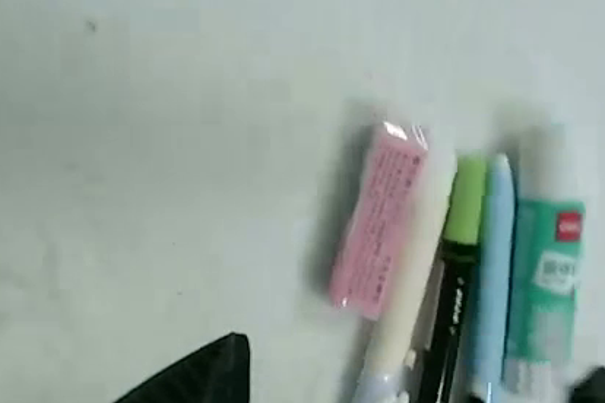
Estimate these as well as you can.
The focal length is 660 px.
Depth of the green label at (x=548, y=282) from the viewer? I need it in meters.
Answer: Somewhere near 0.214 meters.
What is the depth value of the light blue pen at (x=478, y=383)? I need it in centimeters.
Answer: Roughly 22.5 centimeters.
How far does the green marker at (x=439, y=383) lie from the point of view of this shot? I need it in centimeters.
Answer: Roughly 22.4 centimeters.
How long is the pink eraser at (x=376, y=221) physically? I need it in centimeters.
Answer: Estimated 6.1 centimeters.
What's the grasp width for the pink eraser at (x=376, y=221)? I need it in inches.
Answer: I'd estimate 0.7 inches.
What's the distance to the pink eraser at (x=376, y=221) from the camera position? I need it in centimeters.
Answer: About 21.7 centimeters.
